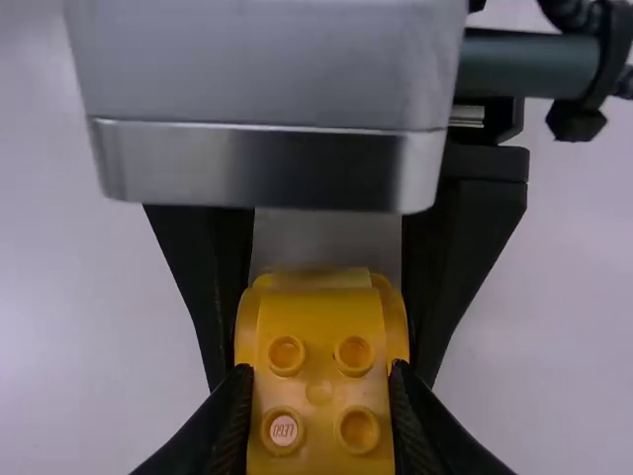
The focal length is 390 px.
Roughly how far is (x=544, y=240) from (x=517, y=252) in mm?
14

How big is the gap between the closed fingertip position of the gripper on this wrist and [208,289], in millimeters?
40

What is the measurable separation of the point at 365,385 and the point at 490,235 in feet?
0.152

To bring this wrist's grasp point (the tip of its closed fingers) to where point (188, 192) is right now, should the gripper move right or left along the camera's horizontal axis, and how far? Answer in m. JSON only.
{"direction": "left", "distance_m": 0.022}

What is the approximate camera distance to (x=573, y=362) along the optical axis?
142 millimetres

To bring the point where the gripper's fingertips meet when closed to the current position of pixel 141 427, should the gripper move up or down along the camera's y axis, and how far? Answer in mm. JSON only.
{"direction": "down", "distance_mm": 30}

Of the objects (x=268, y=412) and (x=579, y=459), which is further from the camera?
(x=579, y=459)

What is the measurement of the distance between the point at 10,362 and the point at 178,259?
99 mm

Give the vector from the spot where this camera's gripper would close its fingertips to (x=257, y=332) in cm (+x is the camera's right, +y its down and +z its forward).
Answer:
(-1.6, -1.2, 0.2)

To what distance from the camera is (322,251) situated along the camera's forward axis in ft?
0.549

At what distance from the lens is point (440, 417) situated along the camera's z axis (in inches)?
2.59

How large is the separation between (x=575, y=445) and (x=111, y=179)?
15.8cm

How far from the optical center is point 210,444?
6.0cm

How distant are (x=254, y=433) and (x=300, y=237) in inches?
3.79

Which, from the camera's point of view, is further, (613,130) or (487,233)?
(613,130)

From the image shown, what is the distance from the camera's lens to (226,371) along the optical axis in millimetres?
116

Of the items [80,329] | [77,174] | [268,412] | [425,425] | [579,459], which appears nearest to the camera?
[425,425]

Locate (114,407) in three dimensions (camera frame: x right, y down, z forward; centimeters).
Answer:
(-7.3, 5.9, 13.8)

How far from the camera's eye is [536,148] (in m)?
0.192

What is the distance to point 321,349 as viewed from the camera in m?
0.092

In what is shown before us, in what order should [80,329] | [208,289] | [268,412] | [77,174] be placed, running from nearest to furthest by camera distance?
[268,412], [208,289], [80,329], [77,174]

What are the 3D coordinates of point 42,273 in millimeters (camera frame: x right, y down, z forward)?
(-118, 13, 165)

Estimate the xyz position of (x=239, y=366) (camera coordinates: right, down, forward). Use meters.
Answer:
(-0.018, 0.028, 0.089)

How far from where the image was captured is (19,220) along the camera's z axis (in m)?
0.178

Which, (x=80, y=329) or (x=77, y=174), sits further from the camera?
(x=77, y=174)

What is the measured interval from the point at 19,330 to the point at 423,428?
0.163 meters

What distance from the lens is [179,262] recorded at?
0.104 m
